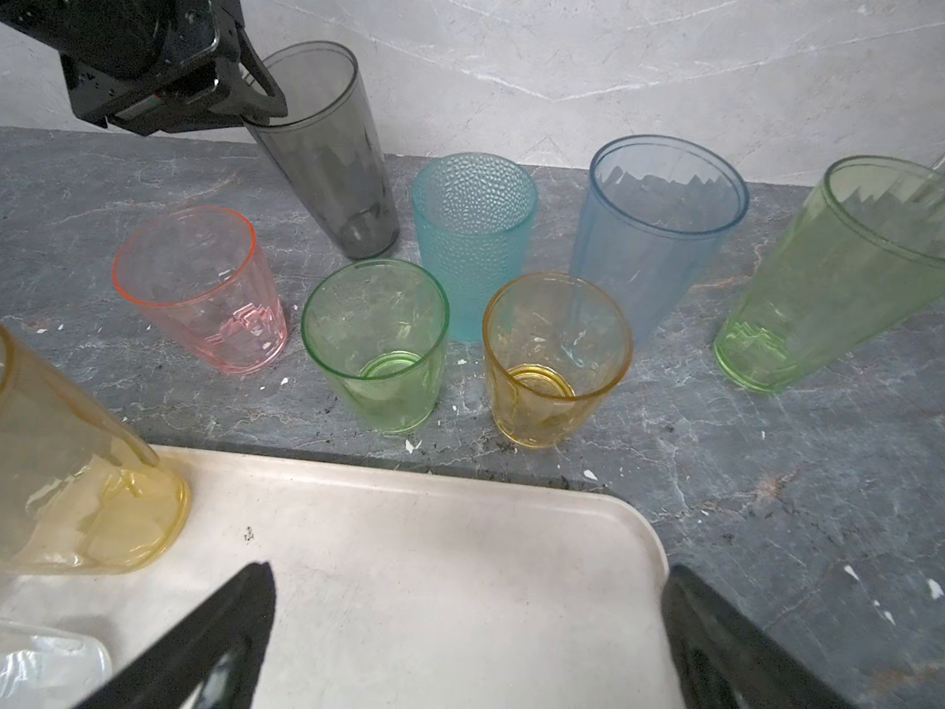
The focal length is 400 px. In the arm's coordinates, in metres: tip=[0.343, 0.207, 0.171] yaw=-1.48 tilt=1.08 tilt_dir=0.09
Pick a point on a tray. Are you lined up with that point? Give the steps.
Tray: at (459, 592)
Going straight down, the gripper lands at: (469, 626)
Gap right in the picture ≈ -0.007 m
Gap up in the picture ≈ 0.017 m
Picture right, in the arm's axes = (cos(yaw), sin(yaw)) = (cos(-1.48), sin(-1.48)) = (0.091, -0.996)
Picture up, in the arm's axes = (-sin(yaw), cos(yaw)) = (0.996, 0.091)
Move = gap right * picture right + gap up * picture up = -0.007 * (0.091, -0.996) + 0.017 * (0.996, 0.091) = (0.016, 0.009) m
New position = tip + move = (0.343, 0.207) + (0.016, 0.009) = (0.359, 0.216) m
Distance to move = sqrt(0.016^2 + 0.009^2) = 0.018 m
Lined up (within 0.02 m)? 0.018 < 0.02, so yes
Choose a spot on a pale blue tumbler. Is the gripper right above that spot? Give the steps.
Pale blue tumbler: at (624, 249)
Going straight down, the gripper lands at: (469, 626)
Gap right in the picture ≈ 0.080 m
Gap up in the picture ≈ 0.153 m
Picture right, in the arm's axes = (cos(yaw), sin(yaw)) = (cos(-1.48), sin(-1.48)) = (0.091, -0.996)
Picture up, in the arm's axes = (-sin(yaw), cos(yaw)) = (0.996, 0.091)
Move = gap right * picture right + gap up * picture up = 0.080 * (0.091, -0.996) + 0.153 * (0.996, 0.091) = (0.160, -0.066) m
New position = tip + move = (0.343, 0.207) + (0.160, -0.066) = (0.503, 0.141) m
Distance to move = sqrt(0.160^2 + (-0.066)^2) = 0.173 m
Lined up (within 0.02 m)? 0.173 >= 0.02, so no
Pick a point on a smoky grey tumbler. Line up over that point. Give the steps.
Smoky grey tumbler: at (321, 143)
Going straight down, the gripper lands at: (469, 626)
Gap right in the picture ≈ -0.102 m
Gap up in the picture ≈ 0.244 m
Picture right, in the arm's axes = (cos(yaw), sin(yaw)) = (cos(-1.48), sin(-1.48)) = (0.091, -0.996)
Picture up, in the arm's axes = (-sin(yaw), cos(yaw)) = (0.996, 0.091)
Move = gap right * picture right + gap up * picture up = -0.102 * (0.091, -0.996) + 0.244 * (0.996, 0.091) = (0.234, 0.124) m
New position = tip + move = (0.343, 0.207) + (0.234, 0.124) = (0.577, 0.331) m
Distance to move = sqrt(0.234^2 + 0.124^2) = 0.265 m
Lined up before moving (within 0.02 m)? 0.265 >= 0.02, so no
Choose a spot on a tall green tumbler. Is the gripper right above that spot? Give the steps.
Tall green tumbler: at (876, 252)
Going straight down, the gripper lands at: (469, 626)
Gap right in the picture ≈ 0.200 m
Gap up in the picture ≈ 0.141 m
Picture right, in the arm's axes = (cos(yaw), sin(yaw)) = (cos(-1.48), sin(-1.48)) = (0.091, -0.996)
Picture up, in the arm's axes = (-sin(yaw), cos(yaw)) = (0.996, 0.091)
Move = gap right * picture right + gap up * picture up = 0.200 * (0.091, -0.996) + 0.141 * (0.996, 0.091) = (0.159, -0.186) m
New position = tip + move = (0.343, 0.207) + (0.159, -0.186) = (0.502, 0.021) m
Distance to move = sqrt(0.159^2 + (-0.186)^2) = 0.245 m
Lined up (within 0.02 m)? 0.245 >= 0.02, so no
